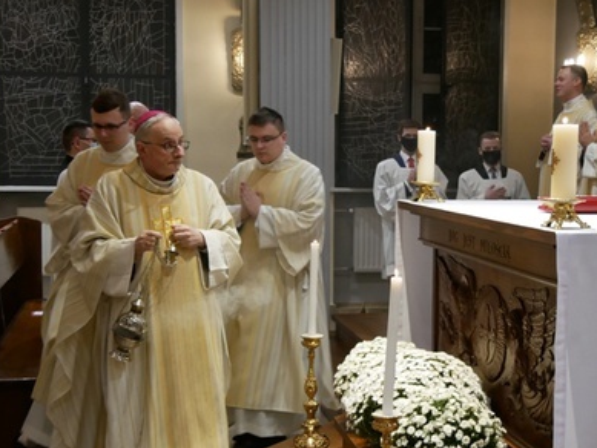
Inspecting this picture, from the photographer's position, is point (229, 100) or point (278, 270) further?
point (229, 100)

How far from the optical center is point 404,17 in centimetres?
1127

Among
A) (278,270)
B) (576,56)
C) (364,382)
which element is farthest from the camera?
(576,56)

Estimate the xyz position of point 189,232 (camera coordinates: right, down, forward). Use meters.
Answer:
(-0.43, 0.03, 4.60)

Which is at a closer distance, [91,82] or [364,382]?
[364,382]

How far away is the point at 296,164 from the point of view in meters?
6.15

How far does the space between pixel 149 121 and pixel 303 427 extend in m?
1.72

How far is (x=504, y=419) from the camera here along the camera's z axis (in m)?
4.39

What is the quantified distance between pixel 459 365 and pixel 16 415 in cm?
216

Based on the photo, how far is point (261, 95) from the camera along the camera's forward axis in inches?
299

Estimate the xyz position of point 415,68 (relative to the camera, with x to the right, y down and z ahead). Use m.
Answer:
(1.14, -1.52, 11.32)

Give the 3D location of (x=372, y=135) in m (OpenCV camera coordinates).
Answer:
(0.71, -0.85, 11.20)

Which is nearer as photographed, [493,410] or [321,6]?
[493,410]

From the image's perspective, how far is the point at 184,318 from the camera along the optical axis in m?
4.66

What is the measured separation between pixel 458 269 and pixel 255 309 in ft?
4.55

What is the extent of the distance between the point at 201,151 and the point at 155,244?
7.39 metres

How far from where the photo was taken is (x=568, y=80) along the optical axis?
8555mm

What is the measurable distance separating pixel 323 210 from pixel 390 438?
2.66 meters

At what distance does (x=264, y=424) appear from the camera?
598 centimetres

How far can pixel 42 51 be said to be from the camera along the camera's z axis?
39.0ft

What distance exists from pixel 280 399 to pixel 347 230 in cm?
526

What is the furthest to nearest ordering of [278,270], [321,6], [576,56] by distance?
1. [576,56]
2. [321,6]
3. [278,270]

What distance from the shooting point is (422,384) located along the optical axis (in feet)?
13.0
